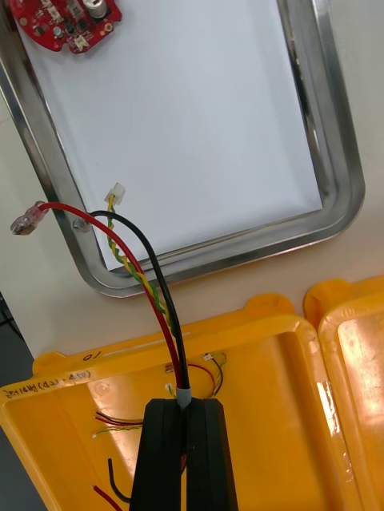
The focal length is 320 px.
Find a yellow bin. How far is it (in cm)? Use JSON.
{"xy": [280, 375], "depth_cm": 33.3}
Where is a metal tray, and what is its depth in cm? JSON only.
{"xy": [340, 167], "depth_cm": 25.7}
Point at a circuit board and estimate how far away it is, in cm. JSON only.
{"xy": [69, 24], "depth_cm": 25.1}
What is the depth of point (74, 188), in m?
0.295
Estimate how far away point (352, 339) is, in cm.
31.6
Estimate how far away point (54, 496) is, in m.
0.322
